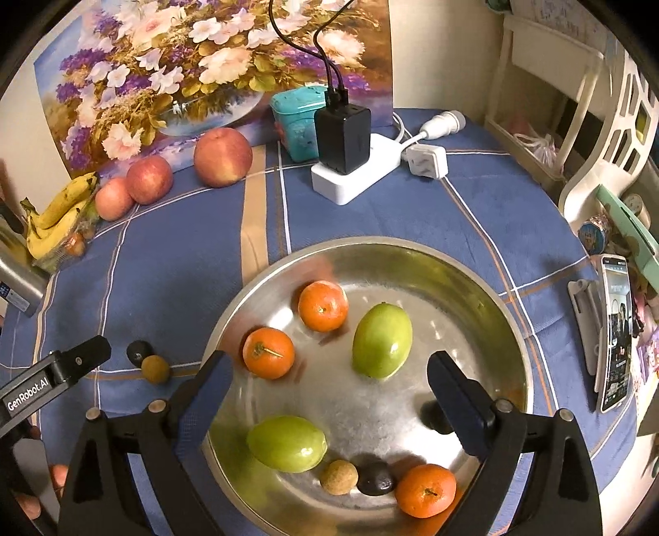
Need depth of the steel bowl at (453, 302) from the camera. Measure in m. 0.184 m or so.
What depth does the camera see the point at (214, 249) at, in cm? The point at (214, 249) sits about 23.6 cm away.
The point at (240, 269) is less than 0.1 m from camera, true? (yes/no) no
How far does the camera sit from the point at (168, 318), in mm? It's roughly 203 mm from the lens.
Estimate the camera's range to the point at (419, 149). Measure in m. About 0.249 m from the camera.
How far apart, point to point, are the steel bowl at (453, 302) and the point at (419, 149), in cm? Roughly 18.1 cm in a straight line.
